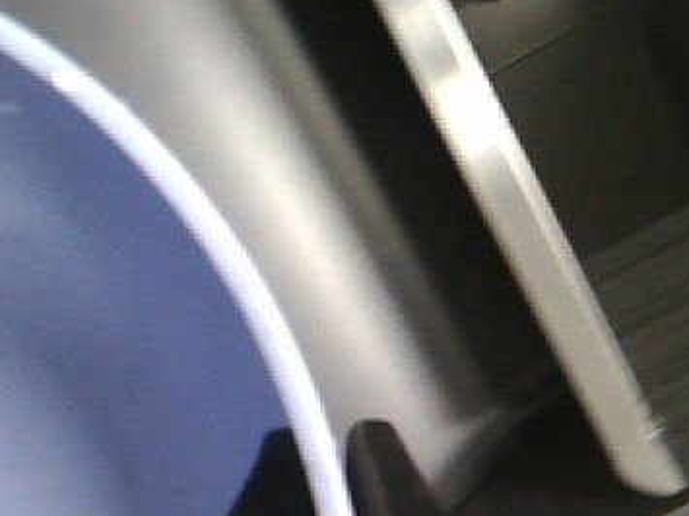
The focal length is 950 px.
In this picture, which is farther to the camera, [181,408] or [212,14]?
[212,14]

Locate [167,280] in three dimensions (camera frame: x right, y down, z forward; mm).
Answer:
(-25, 3, 133)

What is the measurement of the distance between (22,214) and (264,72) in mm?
172

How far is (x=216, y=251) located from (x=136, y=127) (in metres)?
0.019

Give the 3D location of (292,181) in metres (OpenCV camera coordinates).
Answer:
(-0.017, -0.025, 0.312)

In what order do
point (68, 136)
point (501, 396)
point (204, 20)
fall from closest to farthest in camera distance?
point (68, 136) < point (204, 20) < point (501, 396)

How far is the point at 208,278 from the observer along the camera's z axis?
0.126 metres

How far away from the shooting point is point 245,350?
0.128 metres

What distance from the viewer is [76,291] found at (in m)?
0.144

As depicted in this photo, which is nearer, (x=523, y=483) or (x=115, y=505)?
(x=115, y=505)

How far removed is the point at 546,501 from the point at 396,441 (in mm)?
204

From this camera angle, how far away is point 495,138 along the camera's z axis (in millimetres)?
259

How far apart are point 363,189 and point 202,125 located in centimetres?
5.9

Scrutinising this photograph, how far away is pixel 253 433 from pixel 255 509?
4.1 centimetres

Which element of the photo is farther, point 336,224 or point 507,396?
point 507,396

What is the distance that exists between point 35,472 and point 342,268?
18.0 centimetres

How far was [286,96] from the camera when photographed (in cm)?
30.6

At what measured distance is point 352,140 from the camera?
1.033 ft

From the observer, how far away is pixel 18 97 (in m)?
0.124

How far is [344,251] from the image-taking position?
0.322 m

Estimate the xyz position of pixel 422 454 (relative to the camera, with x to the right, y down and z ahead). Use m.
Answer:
(0.027, 0.069, 0.337)

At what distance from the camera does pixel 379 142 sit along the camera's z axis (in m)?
0.317

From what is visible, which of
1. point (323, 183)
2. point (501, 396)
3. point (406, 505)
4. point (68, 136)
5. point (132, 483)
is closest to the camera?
point (406, 505)
